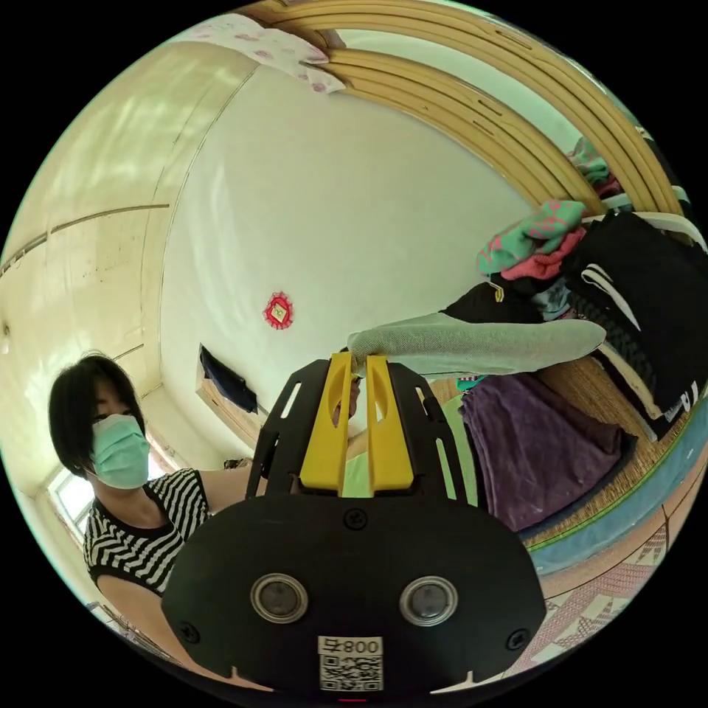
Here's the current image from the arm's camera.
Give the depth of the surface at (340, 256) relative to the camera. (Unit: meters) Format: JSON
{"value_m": 0.966}
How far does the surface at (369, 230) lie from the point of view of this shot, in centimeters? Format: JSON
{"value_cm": 84.8}
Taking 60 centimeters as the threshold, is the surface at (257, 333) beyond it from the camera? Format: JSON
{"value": true}
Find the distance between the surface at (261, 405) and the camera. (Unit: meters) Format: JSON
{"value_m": 1.776}
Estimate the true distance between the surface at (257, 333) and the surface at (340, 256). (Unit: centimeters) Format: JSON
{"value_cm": 82.8}
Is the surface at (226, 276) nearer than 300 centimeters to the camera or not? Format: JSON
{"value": true}
